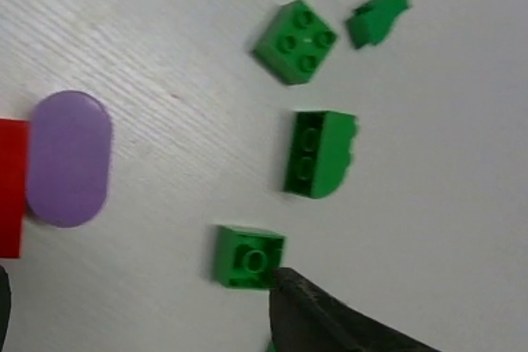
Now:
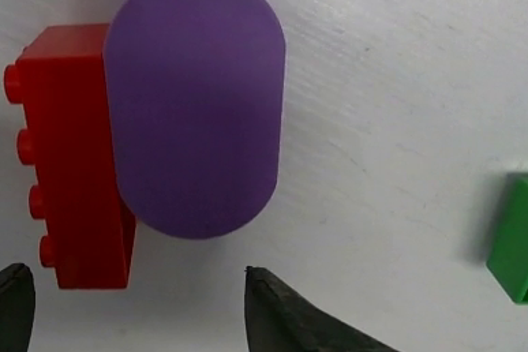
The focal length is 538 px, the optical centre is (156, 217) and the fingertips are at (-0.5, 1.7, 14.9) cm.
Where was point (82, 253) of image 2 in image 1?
out of view
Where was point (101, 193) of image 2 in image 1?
[15, 198]
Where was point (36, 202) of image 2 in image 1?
out of view
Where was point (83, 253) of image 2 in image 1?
out of view
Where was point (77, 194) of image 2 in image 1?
[1, 198]
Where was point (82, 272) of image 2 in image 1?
out of view
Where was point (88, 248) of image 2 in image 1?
[0, 232]
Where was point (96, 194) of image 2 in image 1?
[12, 199]
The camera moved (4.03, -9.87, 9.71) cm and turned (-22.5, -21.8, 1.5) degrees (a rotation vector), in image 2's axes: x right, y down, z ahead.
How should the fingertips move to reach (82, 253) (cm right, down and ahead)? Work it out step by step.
In image 1: out of view, so can't triangulate
Depth by eye ~ 14.3 cm
Right of the camera = (x - centre x) * depth / focal length = (82 - 156) * 14.3 / 538 = -2.0 cm
Down from the camera = (y - centre y) * depth / focal length = (253 - 217) * 14.3 / 538 = 1.0 cm
From the fingertips = (right, down, depth) - fingertips = (-2.0, 1.0, 14.3) - (-0.5, 1.7, 14.9) = (-1.5, -0.7, -0.6) cm
Between the fingers? yes
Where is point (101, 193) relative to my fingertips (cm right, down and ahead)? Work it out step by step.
In image 1: (15, 198)
Lens distortion: small
Corrected for the turn = (15, 198) rotated by (22.5, 21.8, -1.5) degrees = (219, -26)
Parallax in y = -26 - 193 = -219 px
Pixels from centre = -26 - 217 = -243 px
Depth = (focal length * move down - pixels from centre * move ahead) / parallax = (538 * (-9.87) - (-243) * 9.71) / (-219) = (-5310.06 - (-2359.53)) / (-219) = -2950.53 / (-219) = 13.5 cm
Right of the camera = (x - centre x) * depth / focal length = (101 - 156) * 13.5 / 538 = -1.4 cm
Down from the camera = (y - centre y) * depth / focal length = (193 - 217) * 13.5 / 538 = -0.6 cm
From the fingertips = (right, down, depth) - fingertips = (-1.4, -0.6, 13.5) - (-0.5, 1.7, 14.9) = (-0.9, -2.3, -1.4) cm
Between the fingers? no
